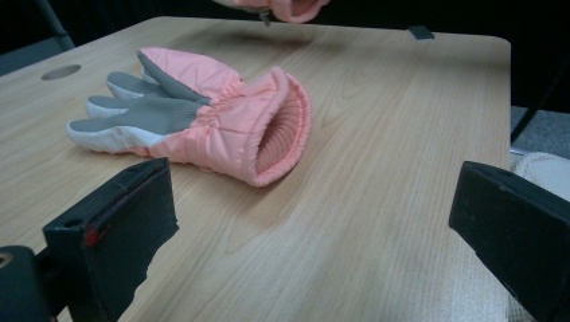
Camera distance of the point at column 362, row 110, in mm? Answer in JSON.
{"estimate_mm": 251}

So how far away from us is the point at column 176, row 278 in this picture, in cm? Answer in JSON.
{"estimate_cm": 14.9}

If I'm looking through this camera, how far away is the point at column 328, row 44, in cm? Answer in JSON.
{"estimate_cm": 37.6}

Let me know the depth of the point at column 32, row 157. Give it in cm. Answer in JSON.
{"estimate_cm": 24.7}

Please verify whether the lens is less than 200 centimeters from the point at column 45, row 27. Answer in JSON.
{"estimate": true}

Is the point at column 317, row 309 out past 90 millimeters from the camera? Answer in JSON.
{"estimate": true}

